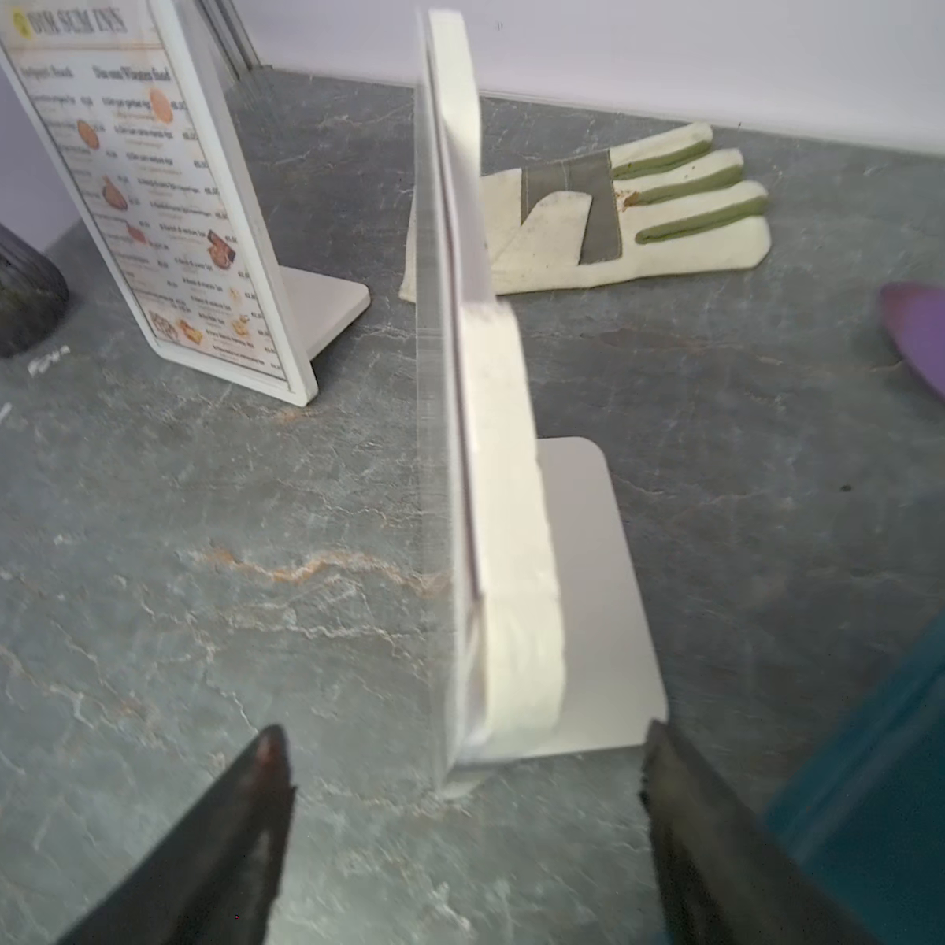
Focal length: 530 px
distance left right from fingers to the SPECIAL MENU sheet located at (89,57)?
Should be 19.1 centimetres to the left.
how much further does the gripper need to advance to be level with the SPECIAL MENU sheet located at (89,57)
25.7 centimetres.
